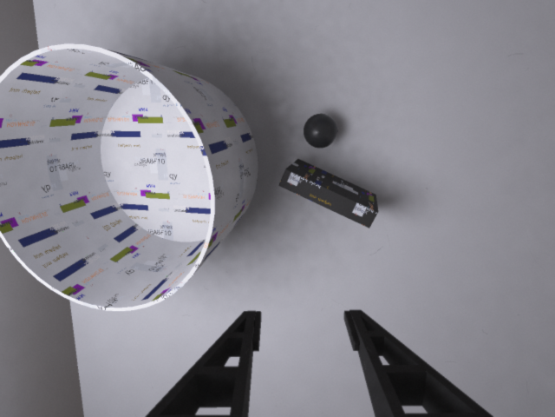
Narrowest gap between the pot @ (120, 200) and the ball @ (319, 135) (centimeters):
6.6 centimeters
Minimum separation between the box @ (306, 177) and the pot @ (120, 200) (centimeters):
4.0 centimeters
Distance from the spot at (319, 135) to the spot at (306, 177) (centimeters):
5.7 centimeters
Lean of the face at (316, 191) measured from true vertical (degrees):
90 deg
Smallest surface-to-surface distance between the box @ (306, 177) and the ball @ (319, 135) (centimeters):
2.4 centimeters
